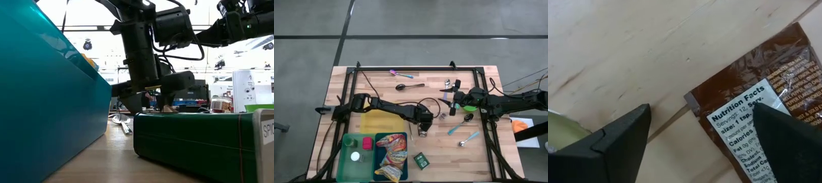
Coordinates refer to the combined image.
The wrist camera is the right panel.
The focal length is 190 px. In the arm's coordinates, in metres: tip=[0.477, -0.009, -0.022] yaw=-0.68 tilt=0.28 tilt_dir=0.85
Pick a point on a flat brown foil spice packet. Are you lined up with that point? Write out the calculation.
Flat brown foil spice packet: pixel (772, 100)
Where the gripper would land: (702, 111)
Gap right in the image ≈ 0.035 m
Gap up in the image ≈ 0.009 m
Image right, in the arm's axes = (cos(yaw), sin(yaw)) = (cos(-0.68), sin(-0.68)) = (0.778, -0.629)
Image up, in the arm's axes = (-sin(yaw), cos(yaw)) = (0.629, 0.778)
Move = gap right * image right + gap up * image up = 0.035 * (0.778, -0.629) + 0.009 * (0.629, 0.778) = (0.033, -0.015) m
Goal = tip + move = (0.477, -0.009) + (0.033, -0.015) = (0.510, -0.024) m
Distance to move = sqrt(0.033^2 + (-0.015)^2) = 0.036 m
Lined up (within 0.02 m)? 0.036 >= 0.02, so no
